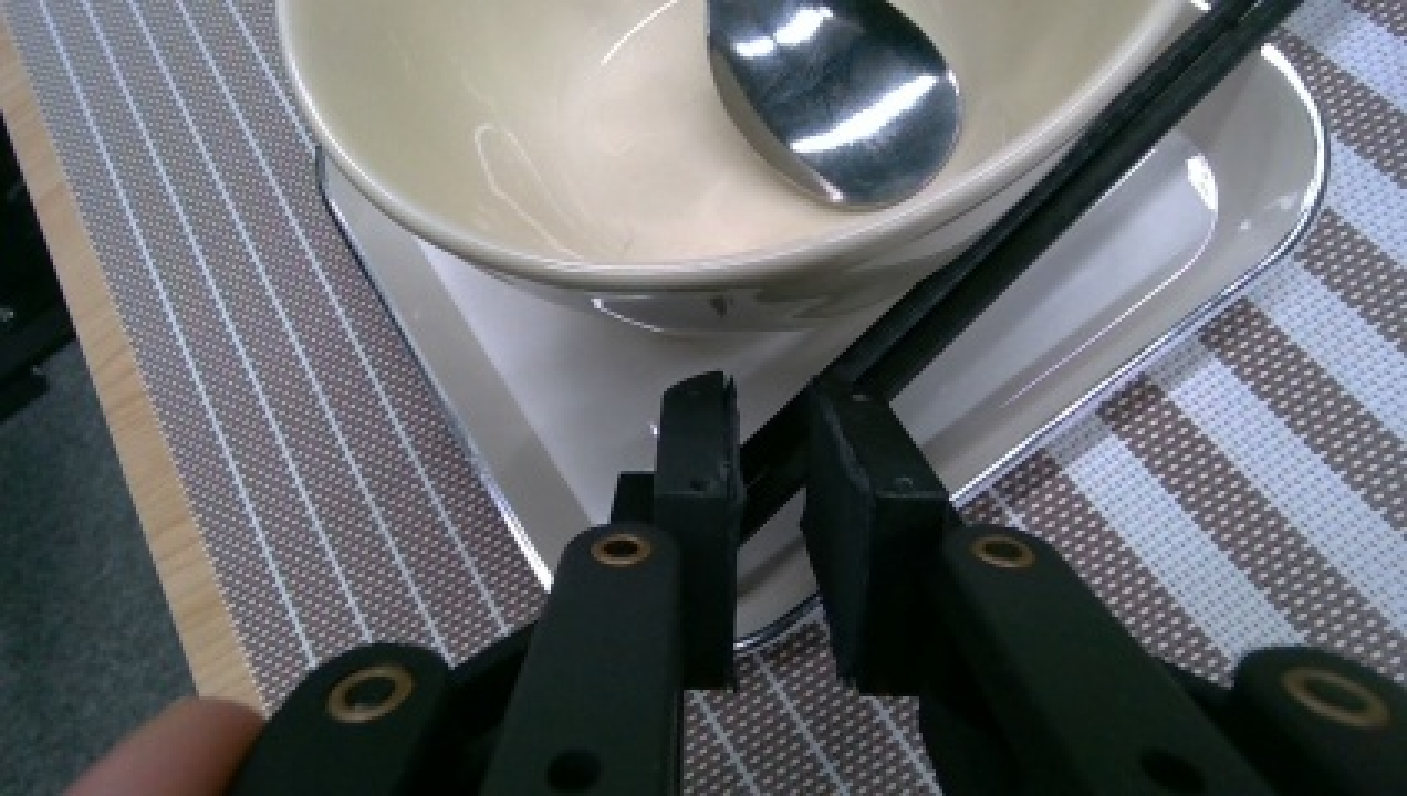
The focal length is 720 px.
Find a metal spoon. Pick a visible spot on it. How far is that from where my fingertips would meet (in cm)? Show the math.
Where the fingertips would meet: at (768, 438), depth ≈ 11.2 cm
Metal spoon: at (841, 91), depth ≈ 12.3 cm
Ahead = object depth - fingertip depth = 12.3 - 11.2 = 1.1 cm
Right of the fingertips ≈ 1.3 cm
Down from the fingertips ≈ -5.9 cm
Total distance = √(ahead² + right² + down²) = √(1.1² + 1.3² + (-5.9)²) = 6.1 cm
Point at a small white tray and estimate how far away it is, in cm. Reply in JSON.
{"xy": [1146, 283], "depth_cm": 13.0}
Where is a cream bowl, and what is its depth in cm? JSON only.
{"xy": [549, 167], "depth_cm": 14.1}
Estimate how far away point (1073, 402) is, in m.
0.128
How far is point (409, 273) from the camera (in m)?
0.159
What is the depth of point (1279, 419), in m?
0.121
